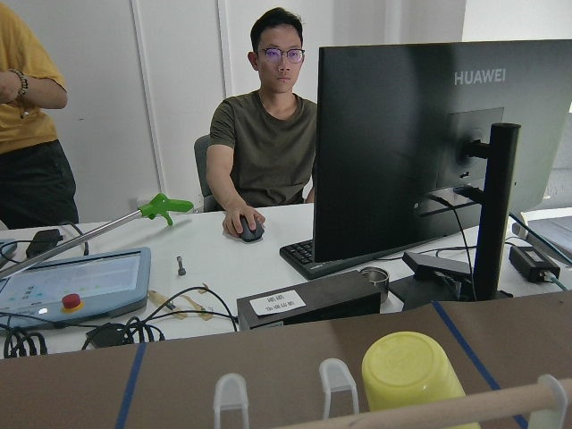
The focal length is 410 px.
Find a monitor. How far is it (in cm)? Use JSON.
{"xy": [406, 111], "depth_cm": 58.6}
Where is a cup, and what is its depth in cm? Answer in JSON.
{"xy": [376, 276], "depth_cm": 77.8}
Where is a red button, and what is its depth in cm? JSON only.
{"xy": [72, 299], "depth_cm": 72.7}
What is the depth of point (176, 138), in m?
2.319
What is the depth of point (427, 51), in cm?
56.8
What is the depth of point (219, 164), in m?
1.341
